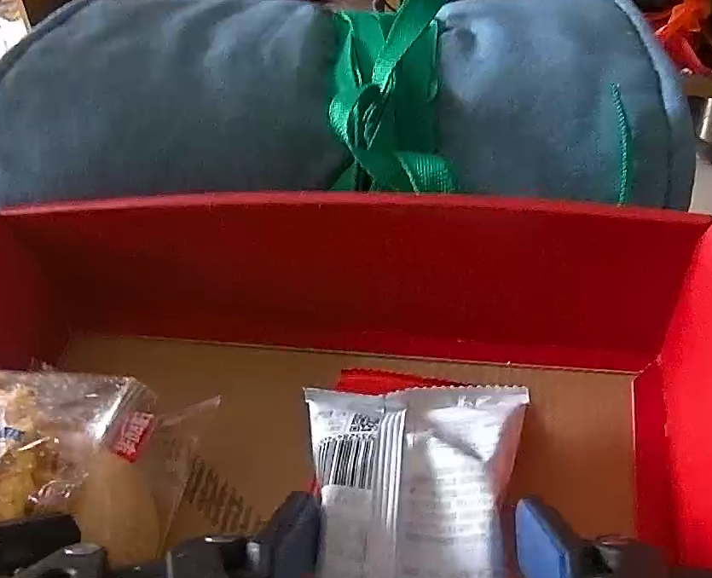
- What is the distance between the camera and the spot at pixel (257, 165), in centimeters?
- Approximately 26.7 centimeters.
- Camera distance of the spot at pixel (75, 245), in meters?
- Approximately 0.244 meters.
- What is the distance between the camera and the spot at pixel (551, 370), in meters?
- Approximately 0.223 meters.
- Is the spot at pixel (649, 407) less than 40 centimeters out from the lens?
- Yes.
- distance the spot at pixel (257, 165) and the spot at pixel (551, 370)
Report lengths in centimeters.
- Approximately 14.6 centimeters.
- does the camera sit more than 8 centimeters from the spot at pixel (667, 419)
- Yes.
